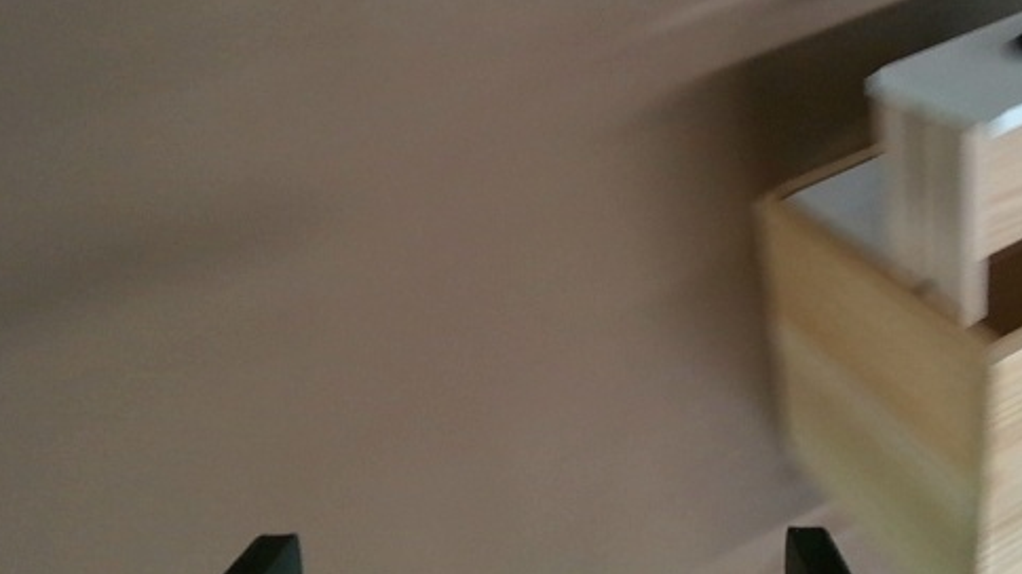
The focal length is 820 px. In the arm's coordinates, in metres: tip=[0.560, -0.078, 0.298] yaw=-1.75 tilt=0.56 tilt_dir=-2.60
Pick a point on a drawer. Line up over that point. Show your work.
Drawer: at (1018, 450)
Going straight down, the gripper lands at: (347, 98)
Error right in the image ≈ 0.284 m
Error up in the image ≈ -0.168 m
Image right, in the arm's axes = (cos(yaw), sin(yaw)) = (cos(-1.75), sin(-1.75)) = (-0.178, -0.984)
Image up, in the arm's axes = (-sin(yaw), cos(yaw)) = (0.984, -0.178)
Move = error right × image right + error up × image up = 0.284 × (-0.178, -0.984) + (-0.168) × (0.984, -0.178) = (-0.216, -0.250) m
Goal = tip + move = (0.560, -0.078) + (-0.216, -0.250) = (0.344, -0.328) m
Length of the move = √((-0.216)² + (-0.250)²) = 0.330 m
Lined up before moving (within 0.02 m)? 0.330 ≥ 0.02, so no
